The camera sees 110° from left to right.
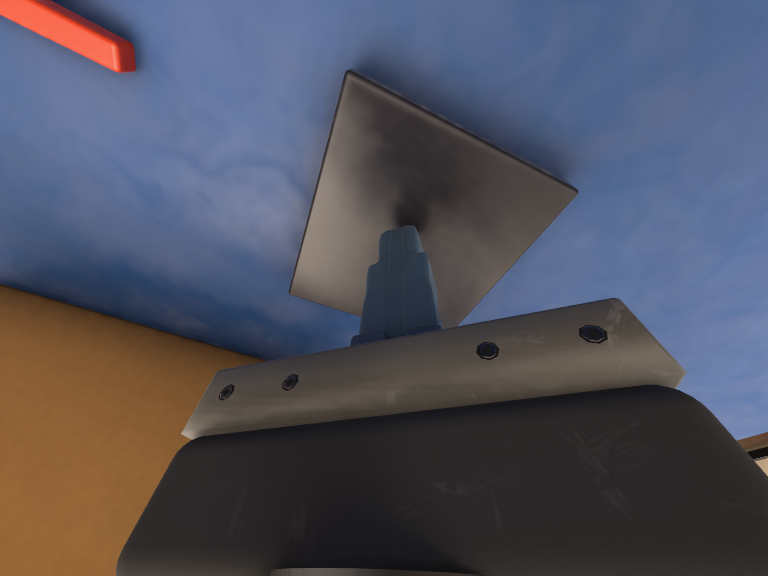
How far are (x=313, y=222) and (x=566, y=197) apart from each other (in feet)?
0.457

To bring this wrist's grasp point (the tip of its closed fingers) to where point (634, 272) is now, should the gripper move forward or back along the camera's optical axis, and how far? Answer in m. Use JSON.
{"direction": "forward", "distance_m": 0.044}

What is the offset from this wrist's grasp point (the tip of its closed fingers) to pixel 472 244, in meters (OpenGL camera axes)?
(0.044, 0.001, -0.013)

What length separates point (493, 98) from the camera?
0.133m

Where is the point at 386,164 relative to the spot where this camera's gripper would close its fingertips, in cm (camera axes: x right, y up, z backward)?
(-0.9, 3.7, 1.5)

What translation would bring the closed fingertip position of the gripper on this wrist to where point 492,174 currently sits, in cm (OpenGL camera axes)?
(4.5, 3.3, 1.4)

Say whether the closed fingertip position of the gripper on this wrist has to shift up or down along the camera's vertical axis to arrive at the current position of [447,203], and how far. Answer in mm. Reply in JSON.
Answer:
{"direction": "up", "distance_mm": 21}

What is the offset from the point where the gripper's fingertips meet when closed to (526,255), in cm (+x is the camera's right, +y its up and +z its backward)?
(8.9, -0.2, -3.8)

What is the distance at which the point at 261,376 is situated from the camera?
77 millimetres

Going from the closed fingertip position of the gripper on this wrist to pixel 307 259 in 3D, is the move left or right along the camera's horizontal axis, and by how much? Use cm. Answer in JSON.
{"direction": "left", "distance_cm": 6.0}

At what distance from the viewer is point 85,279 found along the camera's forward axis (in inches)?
8.67

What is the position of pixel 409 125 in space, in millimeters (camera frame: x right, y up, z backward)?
(12, 75, -126)

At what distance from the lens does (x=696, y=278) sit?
7.77 inches

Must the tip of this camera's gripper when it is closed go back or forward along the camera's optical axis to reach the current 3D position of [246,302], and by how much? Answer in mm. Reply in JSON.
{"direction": "forward", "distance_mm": 78}

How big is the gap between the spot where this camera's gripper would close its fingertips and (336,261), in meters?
0.049

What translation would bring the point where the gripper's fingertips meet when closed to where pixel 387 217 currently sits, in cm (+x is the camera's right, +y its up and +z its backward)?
(-0.8, 1.5, -0.4)

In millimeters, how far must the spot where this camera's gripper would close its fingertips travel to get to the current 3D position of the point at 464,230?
39

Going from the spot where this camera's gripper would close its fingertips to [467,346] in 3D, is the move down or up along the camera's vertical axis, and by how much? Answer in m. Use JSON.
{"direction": "down", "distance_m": 0.039}

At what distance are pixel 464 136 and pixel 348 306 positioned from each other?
13.1 centimetres

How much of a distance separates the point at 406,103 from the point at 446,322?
0.480 feet
